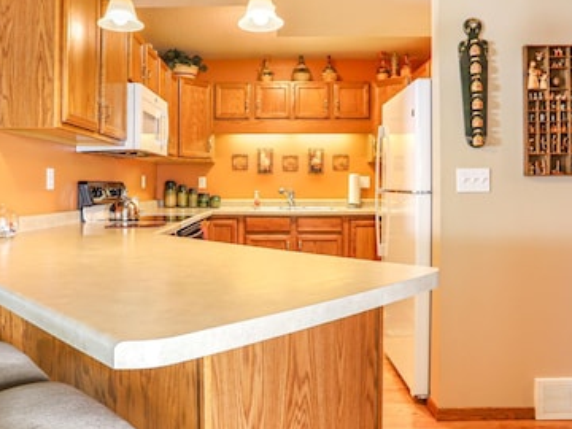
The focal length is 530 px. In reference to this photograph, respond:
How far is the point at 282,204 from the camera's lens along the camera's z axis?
5225 millimetres

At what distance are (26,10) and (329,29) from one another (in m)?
1.96

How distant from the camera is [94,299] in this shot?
1.02 metres

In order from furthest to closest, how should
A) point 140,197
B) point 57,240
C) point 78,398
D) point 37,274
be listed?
point 140,197 → point 57,240 → point 37,274 → point 78,398

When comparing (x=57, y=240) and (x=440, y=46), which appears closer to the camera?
(x=57, y=240)

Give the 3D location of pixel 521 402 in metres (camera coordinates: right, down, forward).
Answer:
(1.15, 0.93, 2.77)

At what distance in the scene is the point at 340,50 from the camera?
4.83 metres

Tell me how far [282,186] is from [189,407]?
4241 millimetres

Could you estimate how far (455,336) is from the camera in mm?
2738

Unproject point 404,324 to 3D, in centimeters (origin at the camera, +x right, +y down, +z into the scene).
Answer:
(64, 61, 302)

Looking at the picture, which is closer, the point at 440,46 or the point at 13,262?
the point at 13,262

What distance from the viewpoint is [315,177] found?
5.28m

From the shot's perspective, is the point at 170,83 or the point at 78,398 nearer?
the point at 78,398

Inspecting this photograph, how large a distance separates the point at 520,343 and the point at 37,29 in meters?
2.69

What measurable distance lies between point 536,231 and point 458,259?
408mm

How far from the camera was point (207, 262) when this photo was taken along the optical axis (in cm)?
151

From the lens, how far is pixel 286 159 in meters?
5.25

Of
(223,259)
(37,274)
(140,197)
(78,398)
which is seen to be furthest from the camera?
(140,197)

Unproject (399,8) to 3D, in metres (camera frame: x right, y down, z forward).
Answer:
(0.65, -1.21, 3.18)

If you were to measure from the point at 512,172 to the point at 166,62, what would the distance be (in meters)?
3.11

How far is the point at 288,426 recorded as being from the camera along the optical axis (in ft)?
4.01

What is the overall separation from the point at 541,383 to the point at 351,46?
312 cm

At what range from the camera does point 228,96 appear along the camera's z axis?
4950mm
